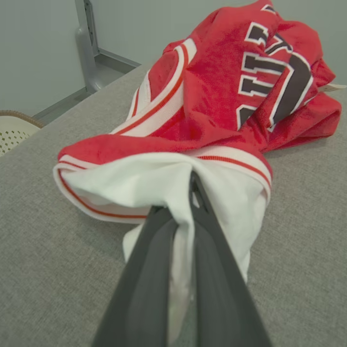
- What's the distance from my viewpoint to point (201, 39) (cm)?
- 18.0 cm.
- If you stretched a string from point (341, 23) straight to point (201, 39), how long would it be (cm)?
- 52.5 cm.
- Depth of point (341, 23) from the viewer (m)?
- 0.493 m.
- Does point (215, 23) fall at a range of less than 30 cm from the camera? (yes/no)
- Yes.
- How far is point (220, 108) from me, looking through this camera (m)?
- 0.161 m.
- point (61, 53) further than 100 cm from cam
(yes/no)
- No.
